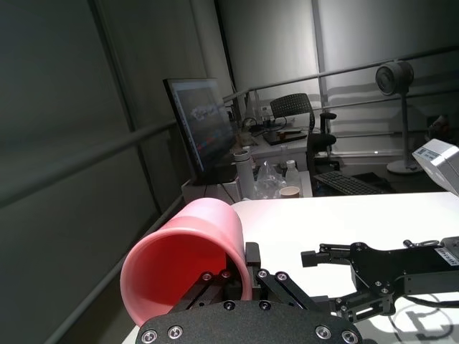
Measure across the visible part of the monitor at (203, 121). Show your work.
Physical size ~ 36.3 cm
Opposite edges: (189, 79), (217, 162)
Apparent size = sqrt((217 - 189)**2 + (162 - 79)**2) = 88 px
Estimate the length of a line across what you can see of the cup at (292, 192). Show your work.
Physical size ~ 7.0 cm
Opposite edges: (280, 192), (299, 192)
Apparent size = 299 - 280 = 19 px
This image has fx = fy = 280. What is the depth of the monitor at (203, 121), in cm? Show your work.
Distance from the camera = focal length * physical size / apparent size = 280 * 36.3 / 88 = 115.5 cm
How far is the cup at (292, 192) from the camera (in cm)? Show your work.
Distance from the camera = focal length * physical size / apparent size = 280 * 7.0 / 19 = 103.2 cm
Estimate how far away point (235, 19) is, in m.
2.936
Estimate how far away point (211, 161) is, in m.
1.135
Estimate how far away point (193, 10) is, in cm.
224.8
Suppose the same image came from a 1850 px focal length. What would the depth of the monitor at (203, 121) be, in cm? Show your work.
Distance from the camera = focal length * physical size / apparent size = 1850 * 36.3 / 88 = 763.1 cm
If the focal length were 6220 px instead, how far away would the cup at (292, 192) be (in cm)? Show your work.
Distance from the camera = focal length * physical size / apparent size = 6220 * 7.0 / 19 = 2291.6 cm
